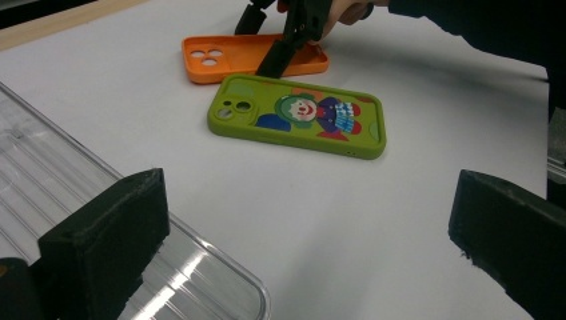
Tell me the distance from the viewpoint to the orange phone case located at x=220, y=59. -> Roughly 31.4 cm
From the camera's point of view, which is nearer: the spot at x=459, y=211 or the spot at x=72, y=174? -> The spot at x=459, y=211
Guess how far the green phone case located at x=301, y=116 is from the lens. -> Roughly 25.1 cm
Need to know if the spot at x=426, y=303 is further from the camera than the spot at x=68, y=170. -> No
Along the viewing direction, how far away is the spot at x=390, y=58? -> Roughly 35.4 cm
